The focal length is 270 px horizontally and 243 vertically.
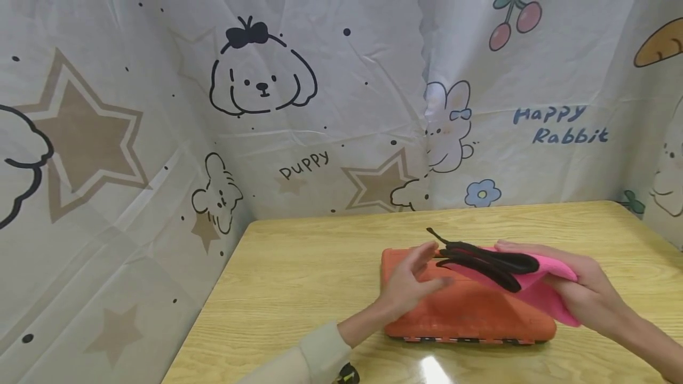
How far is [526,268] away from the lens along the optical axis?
27.8 cm

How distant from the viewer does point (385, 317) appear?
0.377 m

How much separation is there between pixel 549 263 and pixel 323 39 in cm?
54.0

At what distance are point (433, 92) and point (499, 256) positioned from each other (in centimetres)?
40.9

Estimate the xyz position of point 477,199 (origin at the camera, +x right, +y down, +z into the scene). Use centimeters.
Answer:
(35.4, 2.3, 72.5)

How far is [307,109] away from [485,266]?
480mm

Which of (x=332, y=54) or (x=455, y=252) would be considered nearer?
(x=455, y=252)

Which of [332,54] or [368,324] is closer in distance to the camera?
[368,324]

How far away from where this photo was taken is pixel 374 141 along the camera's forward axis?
2.063ft

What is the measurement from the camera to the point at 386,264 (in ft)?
1.791

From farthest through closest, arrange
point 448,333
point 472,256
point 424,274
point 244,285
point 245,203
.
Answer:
point 245,203
point 244,285
point 424,274
point 448,333
point 472,256

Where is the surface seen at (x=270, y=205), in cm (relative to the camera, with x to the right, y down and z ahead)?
(-22.5, 4.3, 77.7)

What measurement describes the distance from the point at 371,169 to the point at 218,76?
40.2 cm

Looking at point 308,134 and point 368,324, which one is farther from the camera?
point 308,134

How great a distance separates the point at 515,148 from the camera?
0.650 meters

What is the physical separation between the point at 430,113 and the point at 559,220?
436mm

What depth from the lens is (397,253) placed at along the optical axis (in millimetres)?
565

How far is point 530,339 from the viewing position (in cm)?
42.2

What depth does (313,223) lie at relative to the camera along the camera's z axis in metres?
0.762

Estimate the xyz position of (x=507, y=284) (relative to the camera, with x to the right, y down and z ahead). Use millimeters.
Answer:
(179, 114, 297)

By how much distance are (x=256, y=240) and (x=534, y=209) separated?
745 millimetres

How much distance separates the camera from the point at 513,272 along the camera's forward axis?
0.292 m

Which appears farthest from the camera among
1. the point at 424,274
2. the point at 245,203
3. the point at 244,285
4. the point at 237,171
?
the point at 245,203
